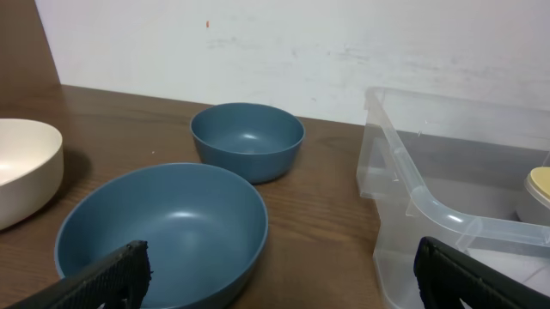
(1) If this photo were printed on thin paper and viewed from the printed side, on which side would the white bowl at (x=31, y=140) be: right or left?
Solution: left
(2) Suppose the robot wants the white bowl at (x=31, y=140) dead centre in its view. Should it rotate the camera left or right?
Solution: left
(3) To bring the container at (x=453, y=150) to the middle of the view, should the image content be dragged right or left?
Solution: left
